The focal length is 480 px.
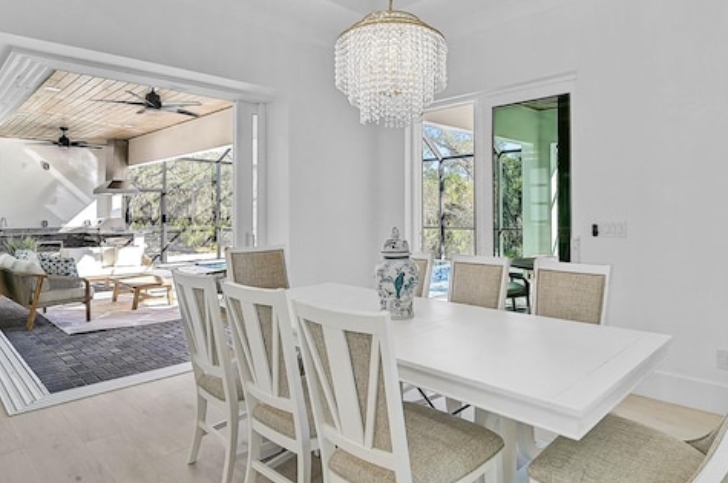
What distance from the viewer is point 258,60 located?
13.0 ft

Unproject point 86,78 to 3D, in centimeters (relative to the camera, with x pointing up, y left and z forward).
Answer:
(165, 279, 499)

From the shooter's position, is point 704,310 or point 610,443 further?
point 704,310

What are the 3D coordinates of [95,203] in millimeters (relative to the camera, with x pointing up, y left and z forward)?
(770, 5144, 9693)

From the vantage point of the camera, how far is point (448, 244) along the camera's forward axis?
453 cm

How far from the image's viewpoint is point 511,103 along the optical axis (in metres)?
3.84

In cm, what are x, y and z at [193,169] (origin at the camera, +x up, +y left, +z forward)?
(125, 287, 838)

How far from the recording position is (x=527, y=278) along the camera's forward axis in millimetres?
3800

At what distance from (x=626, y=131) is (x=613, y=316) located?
4.15 ft

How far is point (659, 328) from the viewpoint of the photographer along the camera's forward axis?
3.04m

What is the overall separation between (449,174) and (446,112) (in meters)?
0.60

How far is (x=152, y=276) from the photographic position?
6.36 metres

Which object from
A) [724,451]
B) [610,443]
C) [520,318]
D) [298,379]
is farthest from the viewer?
[520,318]

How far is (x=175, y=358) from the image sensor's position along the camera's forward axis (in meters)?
4.24

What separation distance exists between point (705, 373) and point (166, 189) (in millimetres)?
8545

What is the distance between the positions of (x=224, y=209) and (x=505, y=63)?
5.52m

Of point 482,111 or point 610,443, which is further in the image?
point 482,111

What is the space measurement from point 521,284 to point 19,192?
9.08 metres

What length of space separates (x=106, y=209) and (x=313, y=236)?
22.9ft

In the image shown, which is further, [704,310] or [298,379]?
[704,310]

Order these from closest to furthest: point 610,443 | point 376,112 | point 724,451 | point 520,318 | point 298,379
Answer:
point 724,451
point 610,443
point 298,379
point 520,318
point 376,112

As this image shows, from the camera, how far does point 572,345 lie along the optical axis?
1802mm

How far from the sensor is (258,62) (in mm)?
3978
